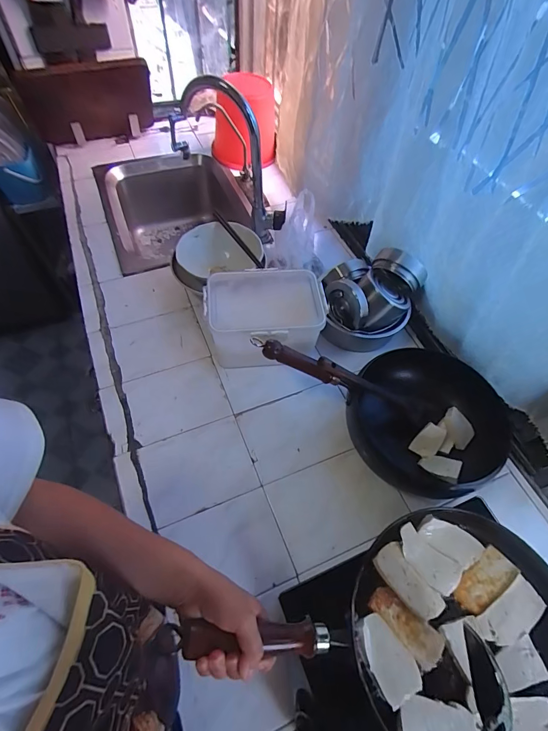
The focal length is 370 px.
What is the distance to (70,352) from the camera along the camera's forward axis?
1582 millimetres

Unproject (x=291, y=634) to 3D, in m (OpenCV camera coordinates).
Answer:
(0.018, 0.283, 0.388)

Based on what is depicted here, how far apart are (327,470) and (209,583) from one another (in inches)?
13.22

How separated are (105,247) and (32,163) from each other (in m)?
0.513

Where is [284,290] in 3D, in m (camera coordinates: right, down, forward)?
(0.021, -0.147, 0.725)

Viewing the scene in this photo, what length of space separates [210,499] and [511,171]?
0.684 m

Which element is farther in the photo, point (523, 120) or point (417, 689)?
point (523, 120)

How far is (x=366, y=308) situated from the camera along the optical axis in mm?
760

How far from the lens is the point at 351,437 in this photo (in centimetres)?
67.7

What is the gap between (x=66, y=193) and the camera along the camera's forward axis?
102.6cm

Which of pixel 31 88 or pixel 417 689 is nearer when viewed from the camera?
pixel 417 689

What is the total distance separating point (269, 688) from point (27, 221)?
1.482 metres

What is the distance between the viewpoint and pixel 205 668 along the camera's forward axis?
0.345 m

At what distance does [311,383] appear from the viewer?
76.2 cm

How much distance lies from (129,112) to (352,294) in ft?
3.121

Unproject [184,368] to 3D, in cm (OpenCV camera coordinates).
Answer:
(-18.8, 0.7, 76.9)

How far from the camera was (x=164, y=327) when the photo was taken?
2.672 ft

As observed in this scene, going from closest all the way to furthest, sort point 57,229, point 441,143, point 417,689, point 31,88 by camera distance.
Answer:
point 417,689
point 441,143
point 31,88
point 57,229

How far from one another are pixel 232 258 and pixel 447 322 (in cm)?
48.6

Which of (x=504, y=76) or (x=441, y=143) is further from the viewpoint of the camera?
(x=441, y=143)

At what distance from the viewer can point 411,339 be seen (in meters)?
0.847

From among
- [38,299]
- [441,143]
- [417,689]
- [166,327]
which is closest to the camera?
[417,689]

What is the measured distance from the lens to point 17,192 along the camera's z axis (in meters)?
1.190
